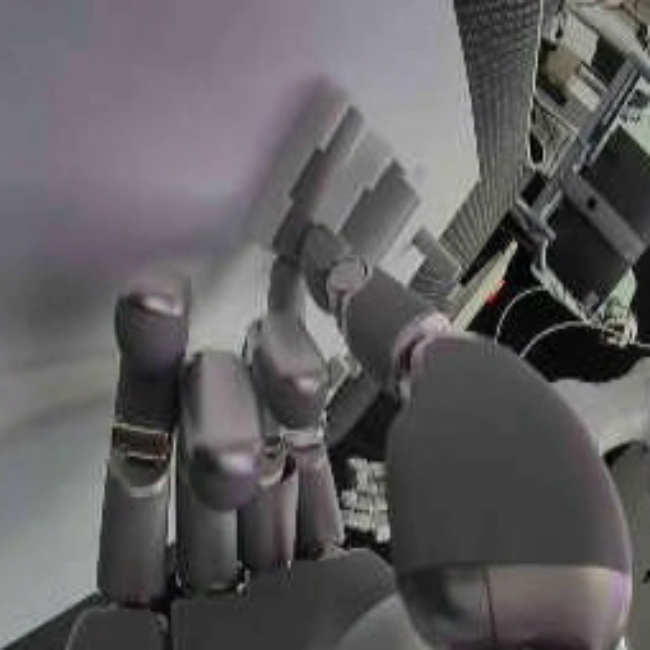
Prompt: what depth is the spot at 582,220 at
Response: 39.9 inches

Prompt: Let me check the distance from the spot at 205,126 to the spot at 398,113.
Response: 4.0 inches

Prompt: What distance separates the spot at 205,126 from the camera?
Response: 3.6 inches

Prompt: Measure the spot at 353,179 to the spot at 582,220, straight line.
Response: 51.2 inches

Prompt: Give the depth of the spot at 353,179 relative to the camera.
Response: 5.4 inches

